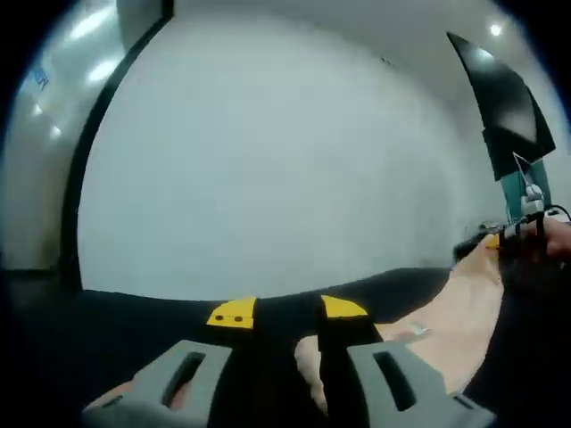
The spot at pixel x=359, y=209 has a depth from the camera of 65.9 cm.
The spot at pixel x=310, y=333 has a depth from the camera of 25.4 cm.
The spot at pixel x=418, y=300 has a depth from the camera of 29.9 cm.
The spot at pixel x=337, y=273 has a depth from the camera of 59.8 cm.
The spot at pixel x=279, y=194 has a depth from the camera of 56.4 cm.
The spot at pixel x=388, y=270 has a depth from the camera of 68.0 cm.
